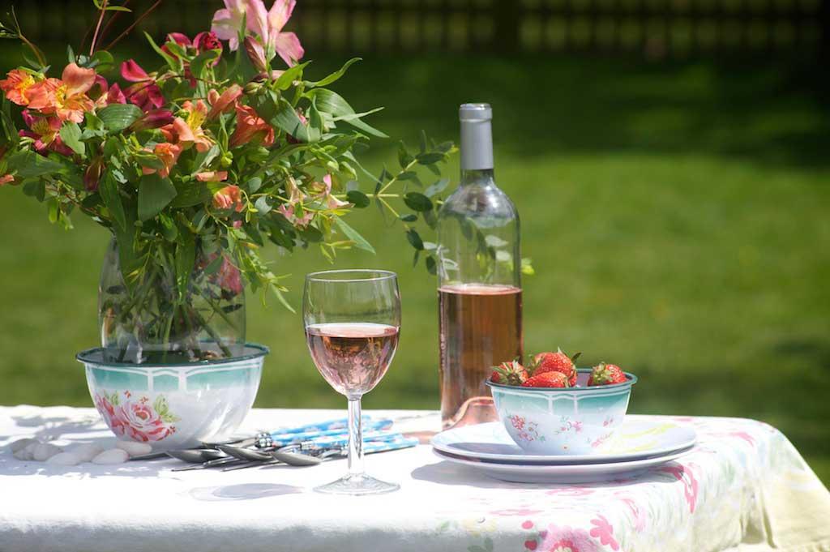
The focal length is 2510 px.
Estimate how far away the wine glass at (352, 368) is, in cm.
203.1
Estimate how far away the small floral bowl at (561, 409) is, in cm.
206.5
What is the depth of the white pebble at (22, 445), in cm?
218.6
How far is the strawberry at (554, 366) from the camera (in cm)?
209.4
